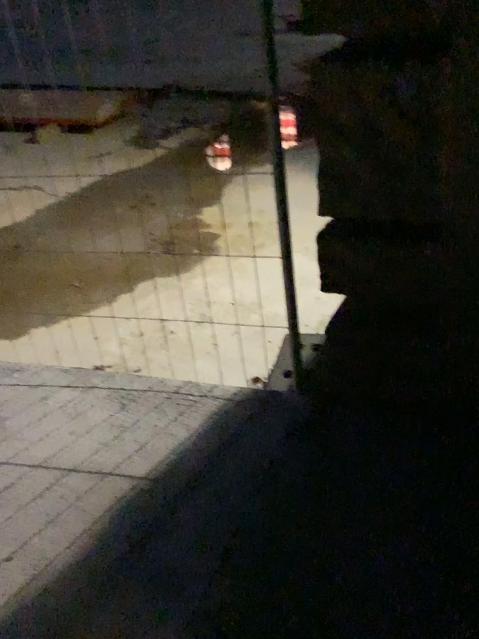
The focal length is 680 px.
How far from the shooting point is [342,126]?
1.92 m

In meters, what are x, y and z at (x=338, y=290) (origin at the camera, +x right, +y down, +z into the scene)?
(0.32, -0.09, 2.21)

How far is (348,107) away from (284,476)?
109 cm

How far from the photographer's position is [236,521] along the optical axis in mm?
1922

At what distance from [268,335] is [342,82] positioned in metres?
1.77

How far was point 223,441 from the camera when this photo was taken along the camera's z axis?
224 centimetres

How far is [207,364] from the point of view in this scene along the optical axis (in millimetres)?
3226

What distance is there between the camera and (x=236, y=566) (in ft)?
5.83

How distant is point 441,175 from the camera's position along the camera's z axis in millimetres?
1830

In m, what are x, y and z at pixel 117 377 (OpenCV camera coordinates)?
(-0.49, 0.23, 2.72)

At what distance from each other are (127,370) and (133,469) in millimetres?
998

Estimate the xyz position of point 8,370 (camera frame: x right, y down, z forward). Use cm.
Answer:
(-96, 21, 285)

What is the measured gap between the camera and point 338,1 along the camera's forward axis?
1.76 metres

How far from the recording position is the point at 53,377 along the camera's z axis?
2.74m

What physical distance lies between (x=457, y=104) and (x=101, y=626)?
158cm

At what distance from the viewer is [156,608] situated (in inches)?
66.9
